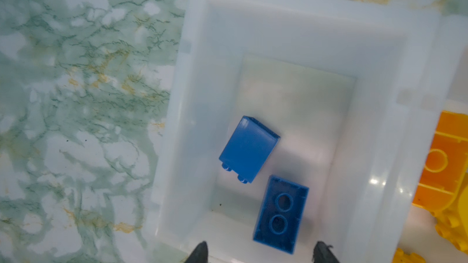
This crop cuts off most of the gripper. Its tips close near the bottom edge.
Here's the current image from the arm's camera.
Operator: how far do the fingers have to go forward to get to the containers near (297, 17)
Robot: approximately 2.0 inches
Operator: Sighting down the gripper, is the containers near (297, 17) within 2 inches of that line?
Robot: no
